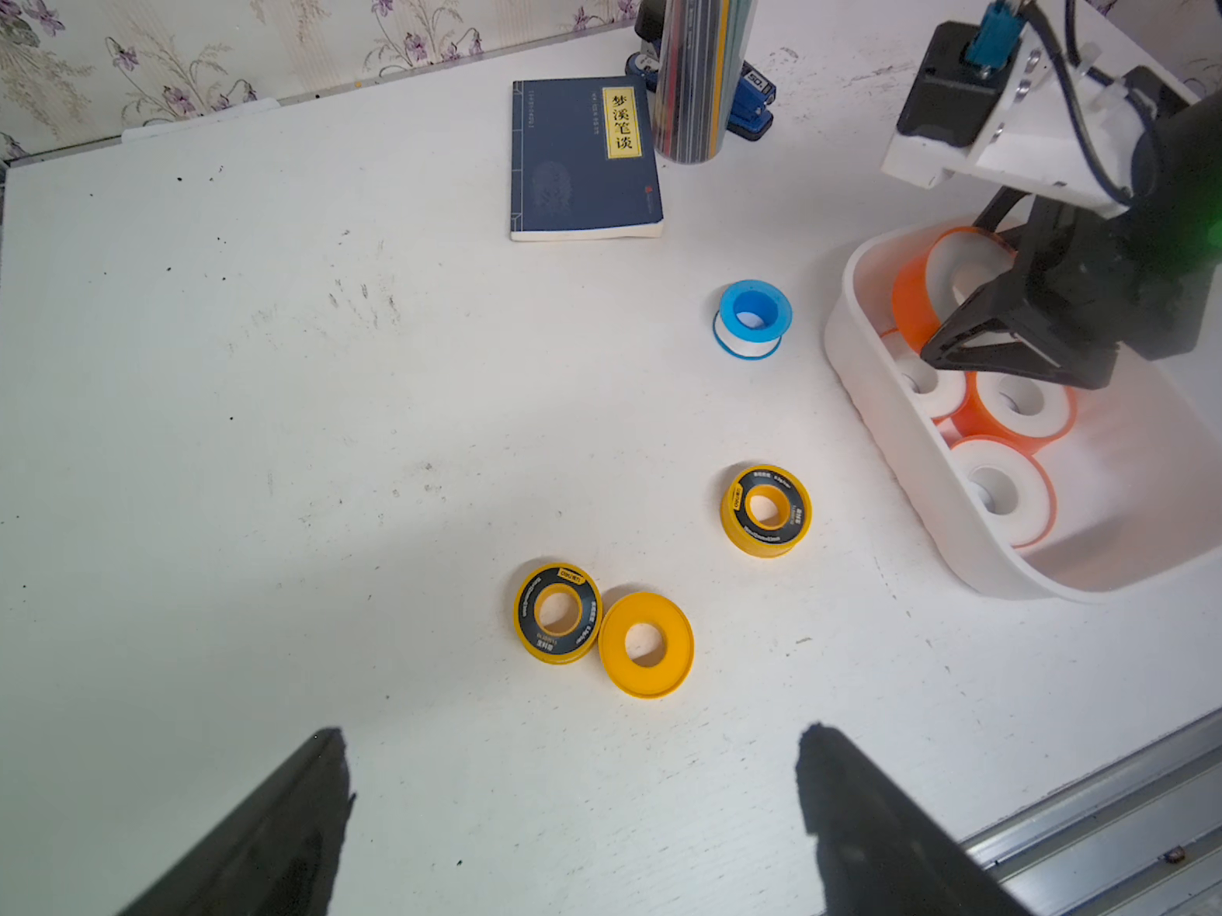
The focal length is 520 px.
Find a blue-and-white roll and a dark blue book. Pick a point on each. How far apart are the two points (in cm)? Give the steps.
Blue-and-white roll: at (751, 321), depth ≈ 41.1 cm
Dark blue book: at (586, 192), depth ≈ 45.1 cm
Difference in the image plane ≈ 17.4 cm
Depth difference = 45.1 − 41.1 = 4.0 cm
Distance = √(difference in the image plane² + depth difference²) = √(17.4² + 4.0²) = 17.9 cm
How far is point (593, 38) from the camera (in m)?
0.551
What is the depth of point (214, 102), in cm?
52.2
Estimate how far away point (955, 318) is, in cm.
27.0
